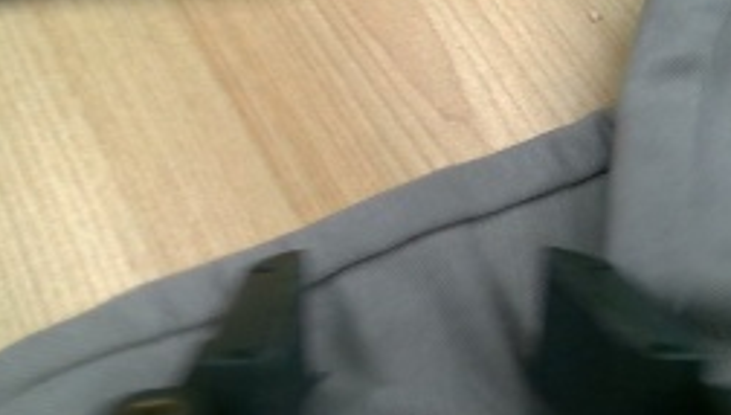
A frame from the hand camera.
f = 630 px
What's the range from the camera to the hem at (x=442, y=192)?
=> About 4.2 inches.
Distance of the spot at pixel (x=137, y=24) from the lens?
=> About 5.6 inches.
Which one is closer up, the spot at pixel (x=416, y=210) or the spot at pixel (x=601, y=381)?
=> The spot at pixel (x=601, y=381).
